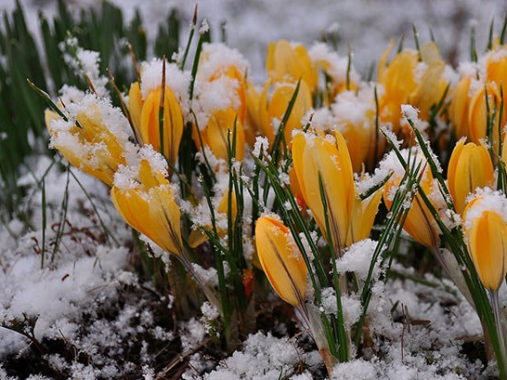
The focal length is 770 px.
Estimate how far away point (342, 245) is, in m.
0.285
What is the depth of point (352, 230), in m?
0.284
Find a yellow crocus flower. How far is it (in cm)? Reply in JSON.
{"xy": [326, 183], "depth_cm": 26.7}
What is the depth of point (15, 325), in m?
0.319
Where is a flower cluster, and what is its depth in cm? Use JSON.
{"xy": [371, 184], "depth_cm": 27.7}
